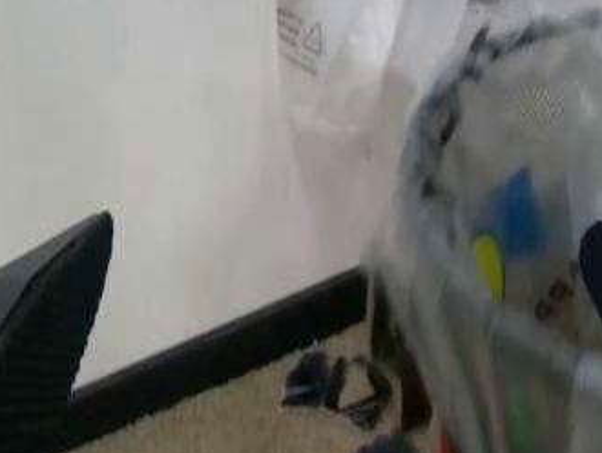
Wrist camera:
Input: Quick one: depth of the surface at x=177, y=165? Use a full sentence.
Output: As far as I can tell, the surface at x=177, y=165 is 48.7 centimetres from the camera.
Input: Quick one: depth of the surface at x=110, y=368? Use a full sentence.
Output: The scene depth at the surface at x=110, y=368 is 54.4 centimetres.
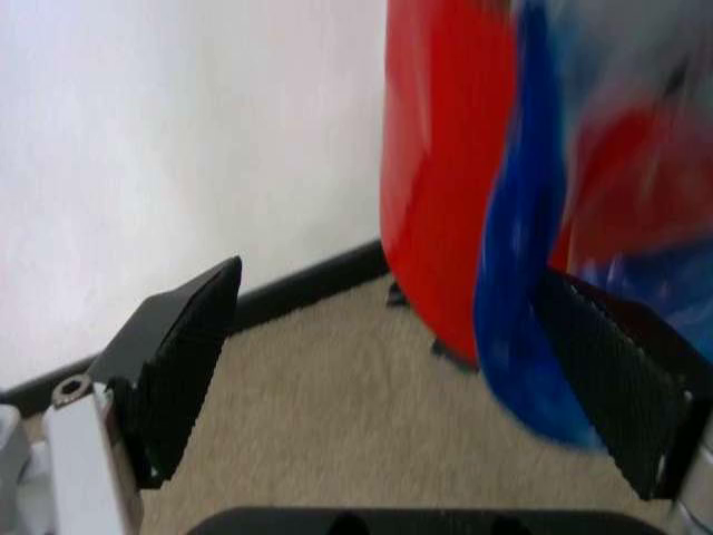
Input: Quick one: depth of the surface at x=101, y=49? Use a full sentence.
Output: As far as I can tell, the surface at x=101, y=49 is 35.8 centimetres from the camera.
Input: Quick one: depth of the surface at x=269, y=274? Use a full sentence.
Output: The scene depth at the surface at x=269, y=274 is 51.1 centimetres.
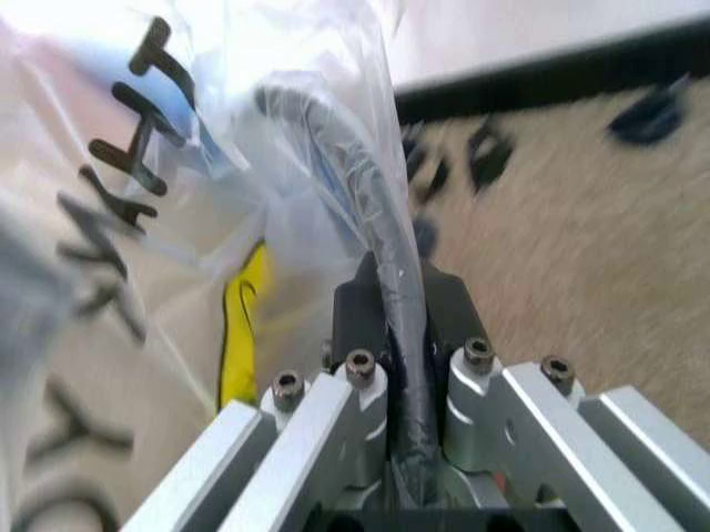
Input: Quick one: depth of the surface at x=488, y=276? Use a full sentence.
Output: As far as I can tell, the surface at x=488, y=276 is 37.6 centimetres from the camera.
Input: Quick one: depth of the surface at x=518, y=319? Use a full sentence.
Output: The scene depth at the surface at x=518, y=319 is 34.4 centimetres.
